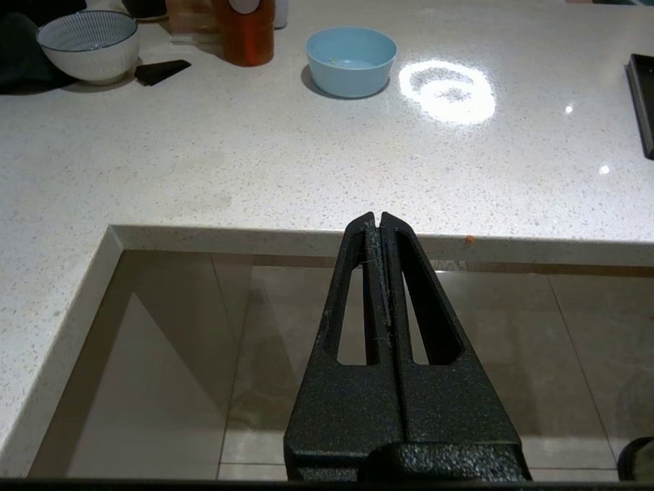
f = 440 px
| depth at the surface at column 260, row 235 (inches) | 17 |
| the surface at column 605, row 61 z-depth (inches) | 26 |
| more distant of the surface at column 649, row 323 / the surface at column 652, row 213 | surface at column 649, row 323 |
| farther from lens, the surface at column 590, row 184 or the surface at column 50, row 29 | surface at column 50, row 29 |
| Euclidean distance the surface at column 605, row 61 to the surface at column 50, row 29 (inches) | 31 |
